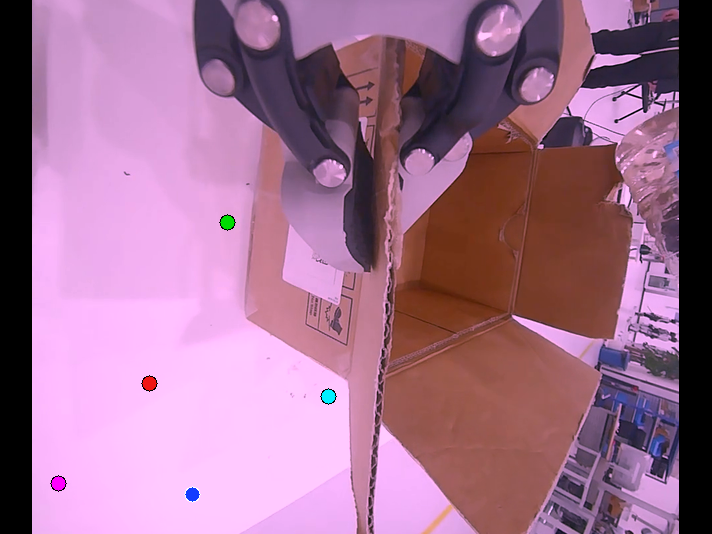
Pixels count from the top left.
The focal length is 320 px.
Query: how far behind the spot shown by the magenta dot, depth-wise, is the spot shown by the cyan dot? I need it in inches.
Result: about 7.6 inches
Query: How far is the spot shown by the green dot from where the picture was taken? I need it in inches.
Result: about 12.1 inches
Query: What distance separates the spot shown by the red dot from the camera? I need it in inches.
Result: about 11.3 inches
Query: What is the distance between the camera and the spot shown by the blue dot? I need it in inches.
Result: about 13.1 inches
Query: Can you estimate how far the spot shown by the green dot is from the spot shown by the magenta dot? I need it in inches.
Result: about 10.0 inches
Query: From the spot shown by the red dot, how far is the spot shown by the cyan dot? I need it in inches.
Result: about 8.9 inches
